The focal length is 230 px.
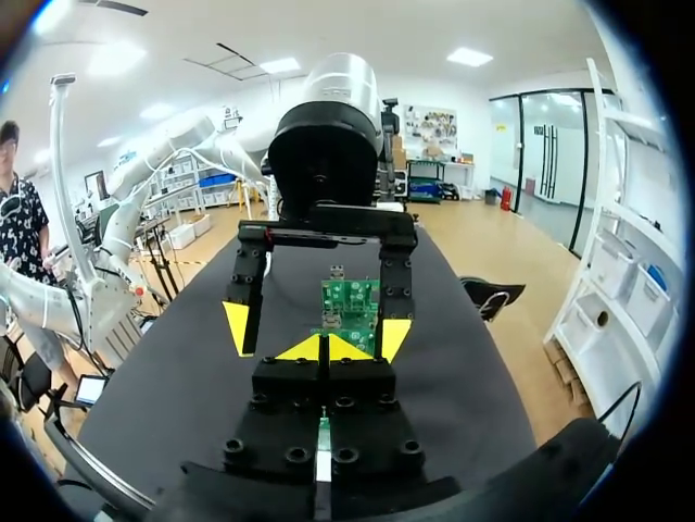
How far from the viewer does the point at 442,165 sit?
3.743 m

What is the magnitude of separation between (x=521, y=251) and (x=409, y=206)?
194.5cm

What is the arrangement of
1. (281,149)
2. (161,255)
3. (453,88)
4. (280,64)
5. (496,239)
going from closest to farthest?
(281,149)
(161,255)
(496,239)
(280,64)
(453,88)

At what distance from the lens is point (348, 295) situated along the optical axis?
258mm

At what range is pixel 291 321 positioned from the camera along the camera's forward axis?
1.325ft

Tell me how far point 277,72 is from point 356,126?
4523 millimetres

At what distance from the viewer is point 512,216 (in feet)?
9.848

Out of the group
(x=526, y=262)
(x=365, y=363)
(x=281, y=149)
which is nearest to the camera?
(x=365, y=363)

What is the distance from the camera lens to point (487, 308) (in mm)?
790

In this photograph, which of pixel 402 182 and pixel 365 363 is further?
pixel 402 182

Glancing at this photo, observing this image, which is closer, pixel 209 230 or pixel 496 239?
pixel 496 239

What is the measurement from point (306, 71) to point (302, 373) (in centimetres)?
462.7

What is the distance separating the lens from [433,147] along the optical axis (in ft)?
12.256

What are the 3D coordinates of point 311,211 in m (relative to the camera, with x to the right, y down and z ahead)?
(-0.016, -0.031, 0.166)

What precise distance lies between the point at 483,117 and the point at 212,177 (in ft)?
19.098

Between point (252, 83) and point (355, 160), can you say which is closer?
point (355, 160)

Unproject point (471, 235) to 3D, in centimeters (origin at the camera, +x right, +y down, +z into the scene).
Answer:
(168.9, -22.3, 242.6)

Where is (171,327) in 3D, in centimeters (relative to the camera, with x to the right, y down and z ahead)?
(-33.9, 15.5, 37.4)

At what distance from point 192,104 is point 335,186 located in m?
5.613

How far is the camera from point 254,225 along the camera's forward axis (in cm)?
17.2

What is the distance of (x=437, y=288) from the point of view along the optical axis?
45.9 centimetres

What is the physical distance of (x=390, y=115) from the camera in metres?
2.028

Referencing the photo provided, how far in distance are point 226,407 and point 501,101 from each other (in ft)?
17.672
